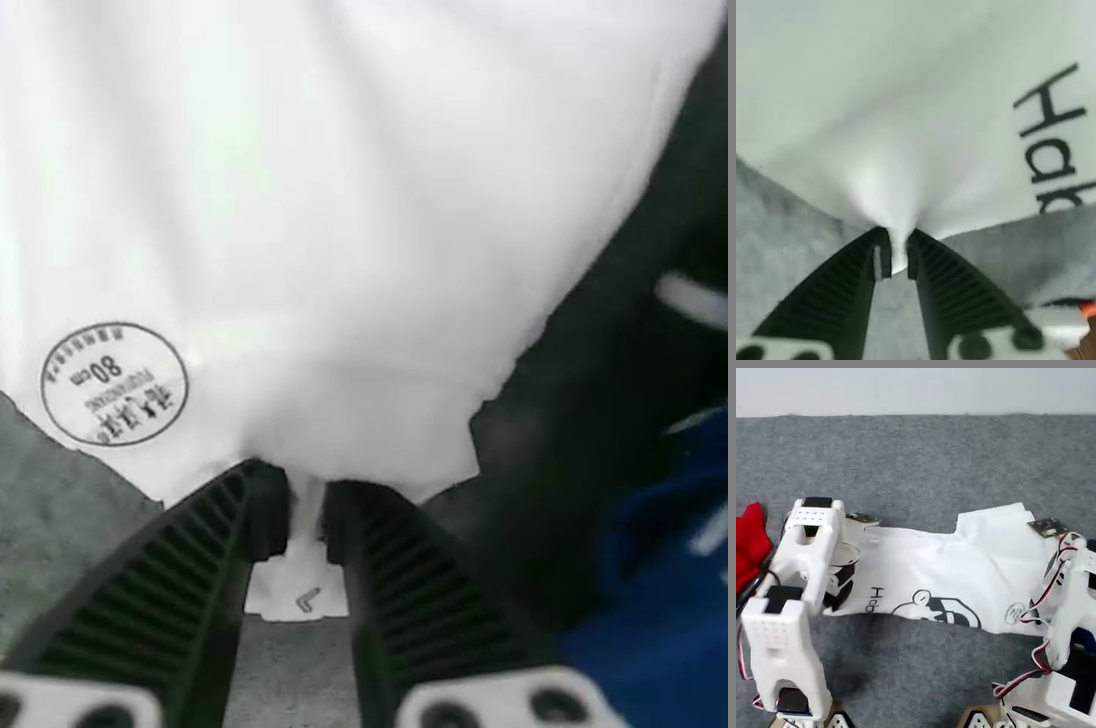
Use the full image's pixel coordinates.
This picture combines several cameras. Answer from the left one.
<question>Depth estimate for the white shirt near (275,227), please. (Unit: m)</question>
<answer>0.117m</answer>
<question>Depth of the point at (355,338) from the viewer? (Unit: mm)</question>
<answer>123mm</answer>
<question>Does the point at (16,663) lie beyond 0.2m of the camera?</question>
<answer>No</answer>
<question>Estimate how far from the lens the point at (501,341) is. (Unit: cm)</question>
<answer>12.4cm</answer>
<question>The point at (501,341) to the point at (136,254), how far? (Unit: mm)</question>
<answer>68mm</answer>
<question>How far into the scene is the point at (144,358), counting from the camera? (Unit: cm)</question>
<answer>13.0cm</answer>
